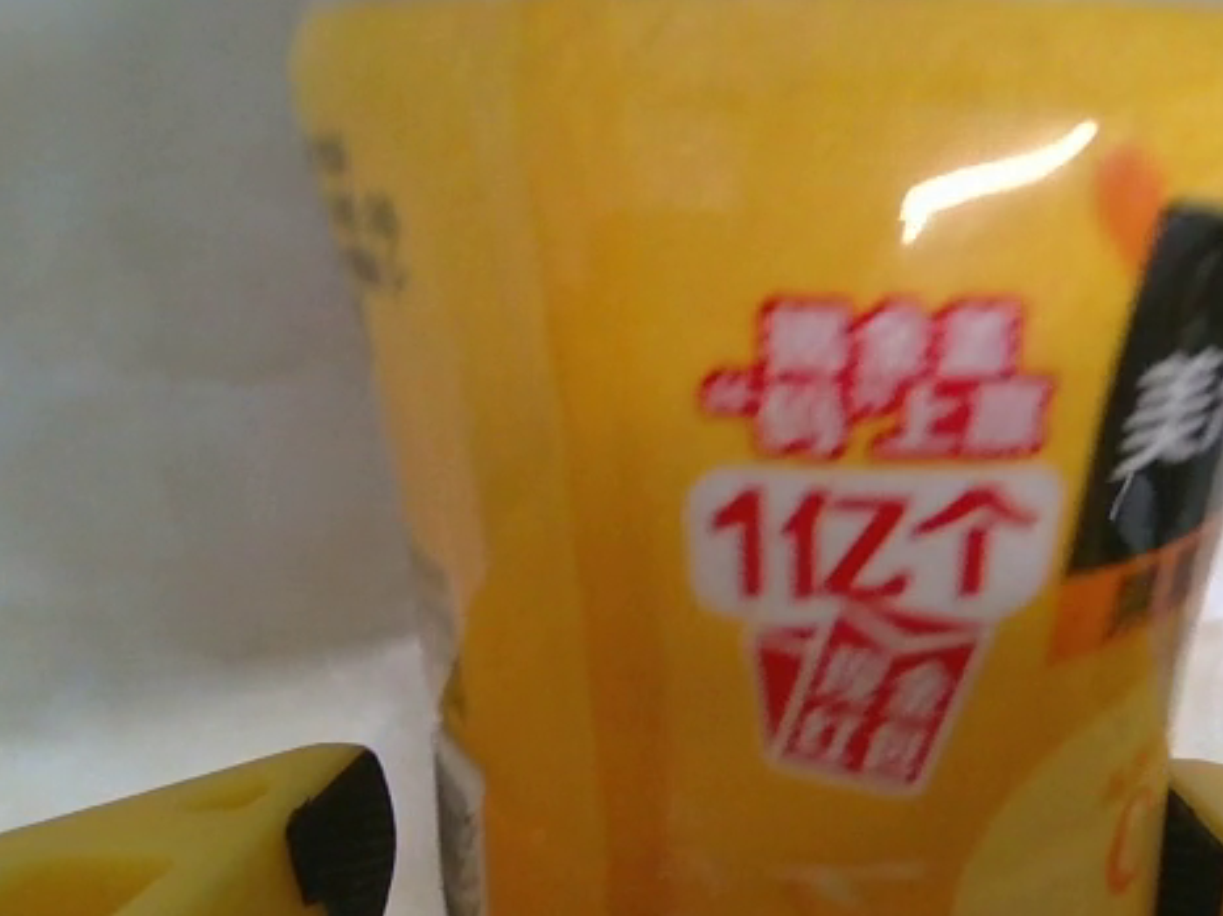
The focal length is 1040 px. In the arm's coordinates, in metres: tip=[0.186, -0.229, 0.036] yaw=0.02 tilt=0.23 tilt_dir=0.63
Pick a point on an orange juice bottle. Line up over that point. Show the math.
Orange juice bottle: pixel (835, 187)
Where the gripper would land: (717, 656)
Error right in the picture ≈ -0.003 m
Error up in the picture ≈ 0.057 m
Picture right, in the arm's axes = (cos(yaw), sin(yaw)) = (cos(0.02), sin(0.02)) = (1.000, 0.020)
Picture up, in the arm's axes = (-sin(yaw), cos(yaw)) = (-0.020, 1.000)
Move = error right · picture right + error up · picture up = -0.003 · (1.000, 0.020) + 0.057 · (-0.020, 1.000) = (-0.004, 0.057) m
Goal = tip + move = (0.186, -0.229) + (-0.004, 0.057) = (0.182, -0.172) m
Length of the move = √((-0.004)² + 0.057²) = 0.057 m
Lined up before moving (within 0.02 m)? 0.057 ≥ 0.02, so no
